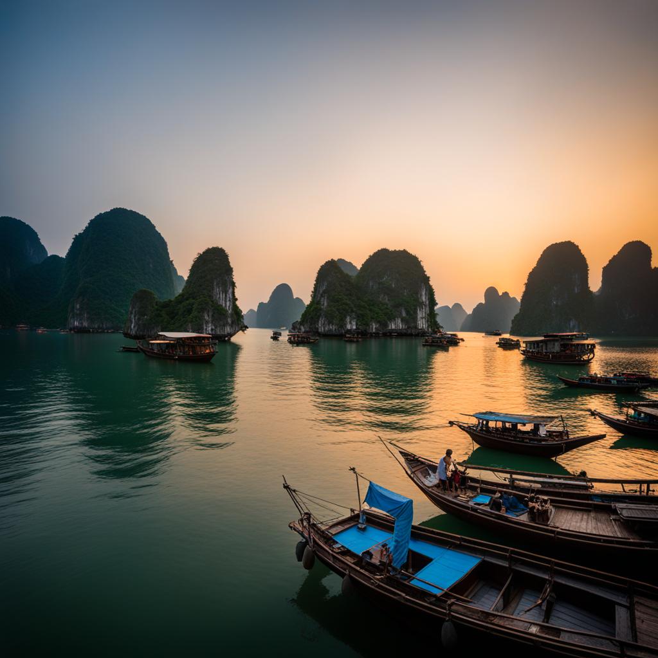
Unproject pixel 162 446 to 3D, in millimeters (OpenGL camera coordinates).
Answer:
(-8293, -5908, -17970)

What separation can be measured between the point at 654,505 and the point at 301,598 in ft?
32.2

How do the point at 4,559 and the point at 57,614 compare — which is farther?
the point at 4,559

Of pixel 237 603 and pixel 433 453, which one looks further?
pixel 433 453

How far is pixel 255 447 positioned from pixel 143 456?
509cm

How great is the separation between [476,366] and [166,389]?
137 ft

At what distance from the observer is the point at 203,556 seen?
9.68m

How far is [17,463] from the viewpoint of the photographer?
15.6 meters

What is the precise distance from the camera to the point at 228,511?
39.4 feet

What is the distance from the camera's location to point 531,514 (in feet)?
31.8

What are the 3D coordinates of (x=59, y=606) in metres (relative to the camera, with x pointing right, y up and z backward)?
(-5.92, -6.12, -7.91)

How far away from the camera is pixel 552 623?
21.4 feet

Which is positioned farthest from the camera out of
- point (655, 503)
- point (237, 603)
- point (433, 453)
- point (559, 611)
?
point (433, 453)

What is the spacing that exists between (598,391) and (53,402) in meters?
44.9

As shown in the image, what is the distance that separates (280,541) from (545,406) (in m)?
24.3

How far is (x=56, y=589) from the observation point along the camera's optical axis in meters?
8.44

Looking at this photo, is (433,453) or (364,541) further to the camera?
(433,453)

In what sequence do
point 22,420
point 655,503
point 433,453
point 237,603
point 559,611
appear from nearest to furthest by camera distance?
point 559,611 → point 237,603 → point 655,503 → point 433,453 → point 22,420

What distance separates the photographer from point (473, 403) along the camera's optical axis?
94.1 feet

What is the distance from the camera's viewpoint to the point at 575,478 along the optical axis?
11522 millimetres

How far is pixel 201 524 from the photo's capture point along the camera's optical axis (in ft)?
36.7

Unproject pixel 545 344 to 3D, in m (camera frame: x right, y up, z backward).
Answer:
(34.43, -2.61, -57.50)

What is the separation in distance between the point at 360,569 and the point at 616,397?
33099 mm
